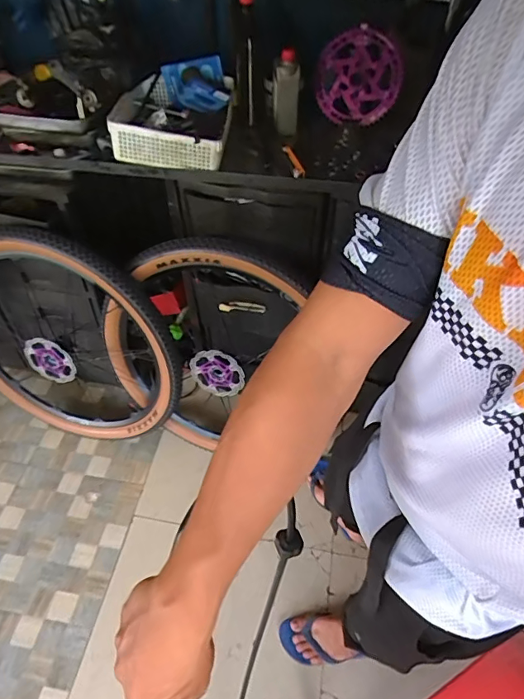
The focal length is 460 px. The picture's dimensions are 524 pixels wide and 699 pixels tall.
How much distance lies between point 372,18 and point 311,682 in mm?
1547

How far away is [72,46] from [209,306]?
651 millimetres

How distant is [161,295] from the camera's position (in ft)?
4.897

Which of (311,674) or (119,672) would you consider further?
(311,674)

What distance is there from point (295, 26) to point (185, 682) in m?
1.139

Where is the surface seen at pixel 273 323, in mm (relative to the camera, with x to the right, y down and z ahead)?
(28, -66, 1171)

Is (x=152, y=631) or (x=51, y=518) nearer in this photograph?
(x=152, y=631)

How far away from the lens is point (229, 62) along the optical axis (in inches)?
44.56

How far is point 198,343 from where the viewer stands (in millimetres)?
1420

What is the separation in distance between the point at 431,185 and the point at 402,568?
0.393m

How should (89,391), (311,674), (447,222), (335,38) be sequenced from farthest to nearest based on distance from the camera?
(89,391)
(311,674)
(335,38)
(447,222)

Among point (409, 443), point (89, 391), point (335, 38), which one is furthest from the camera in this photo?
point (89, 391)

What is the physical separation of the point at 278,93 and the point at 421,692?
140.8 cm

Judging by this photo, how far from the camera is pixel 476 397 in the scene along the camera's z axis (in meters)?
0.306

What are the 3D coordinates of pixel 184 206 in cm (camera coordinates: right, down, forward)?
(-17.9, -33.0, 106.8)

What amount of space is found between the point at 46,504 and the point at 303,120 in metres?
1.311

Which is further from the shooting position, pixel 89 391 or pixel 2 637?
pixel 89 391

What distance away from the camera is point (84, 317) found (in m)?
1.465

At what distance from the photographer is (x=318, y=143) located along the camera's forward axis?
1160 millimetres

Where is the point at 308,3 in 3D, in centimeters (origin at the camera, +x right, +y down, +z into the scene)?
(9.9, -73.2, 97.7)

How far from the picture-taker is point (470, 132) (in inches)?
10.12

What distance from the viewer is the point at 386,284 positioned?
0.312m

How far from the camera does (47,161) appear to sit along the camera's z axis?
1.076 m
